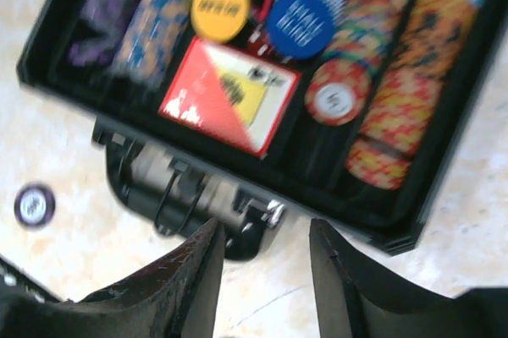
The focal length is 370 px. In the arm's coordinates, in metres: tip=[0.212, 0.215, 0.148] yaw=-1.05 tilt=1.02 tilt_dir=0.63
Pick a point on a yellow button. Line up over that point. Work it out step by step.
Yellow button: pixel (221, 2)
Where the gripper would land: (301, 225)
Offset right in the image ≈ -0.053 m
Offset up in the image ≈ 0.164 m
Image right, in the arm's axes = (cos(yaw), sin(yaw)) = (cos(-1.05), sin(-1.05)) = (0.498, -0.867)
Image up, in the arm's axes = (-sin(yaw), cos(yaw)) = (0.867, 0.498)
Move = offset right · image right + offset up · image up = -0.053 · (0.498, -0.867) + 0.164 · (0.867, 0.498) = (0.116, 0.128) m
Target = tip + move = (0.212, 0.215) + (0.116, 0.128) = (0.328, 0.343) m
Length of the move = √(0.116² + 0.128²) = 0.173 m
Already lined up (within 0.02 m)? 0.173 ≥ 0.02, so no
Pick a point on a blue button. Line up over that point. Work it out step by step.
Blue button: pixel (300, 27)
Where the gripper would land: (301, 225)
Offset right in the image ≈ 0.005 m
Offset up in the image ≈ 0.141 m
Image right, in the arm's axes = (cos(yaw), sin(yaw)) = (cos(-1.05), sin(-1.05)) = (0.498, -0.867)
Image up, in the arm's axes = (-sin(yaw), cos(yaw)) = (0.867, 0.498)
Move = offset right · image right + offset up · image up = 0.005 · (0.498, -0.867) + 0.141 · (0.867, 0.498) = (0.125, 0.066) m
Target = tip + move = (0.212, 0.215) + (0.125, 0.066) = (0.337, 0.281) m
Length of the move = √(0.125² + 0.066²) = 0.141 m
Already lined up (within 0.02 m)? 0.141 ≥ 0.02, so no
